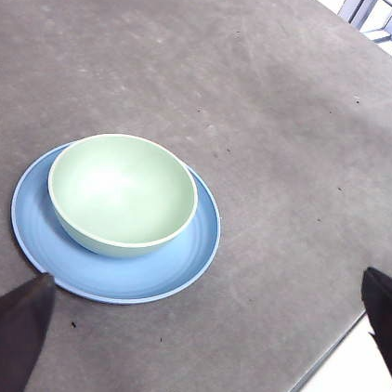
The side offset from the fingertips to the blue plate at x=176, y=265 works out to 3 cm to the left.
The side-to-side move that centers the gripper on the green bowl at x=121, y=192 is 10 cm to the left.
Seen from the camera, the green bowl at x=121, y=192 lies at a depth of 45 cm.
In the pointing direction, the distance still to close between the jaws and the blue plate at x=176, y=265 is 25 cm.
